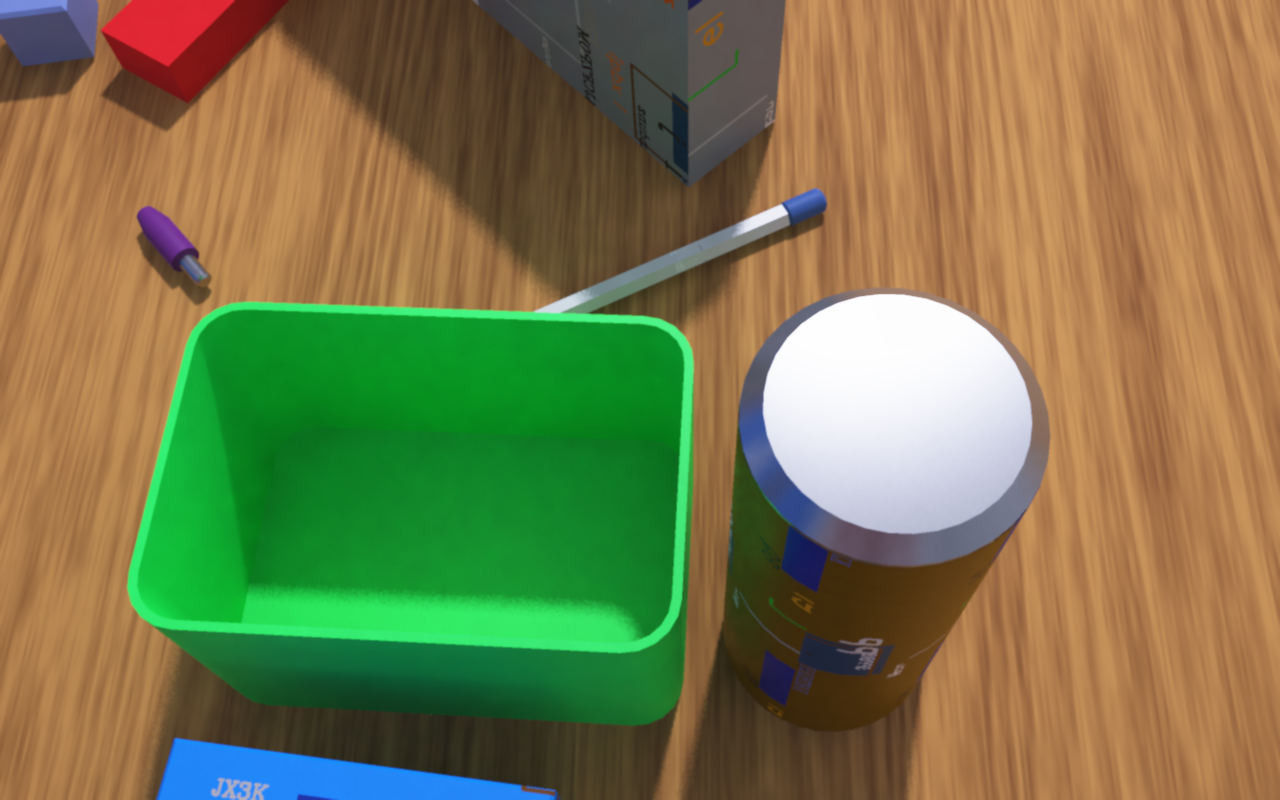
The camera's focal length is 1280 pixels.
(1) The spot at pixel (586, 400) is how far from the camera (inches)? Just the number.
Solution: 13.4
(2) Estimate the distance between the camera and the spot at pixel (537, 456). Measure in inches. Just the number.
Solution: 14.1
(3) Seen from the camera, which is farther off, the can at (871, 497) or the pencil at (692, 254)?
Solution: pencil
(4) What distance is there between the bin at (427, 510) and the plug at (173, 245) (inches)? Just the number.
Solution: 4.7
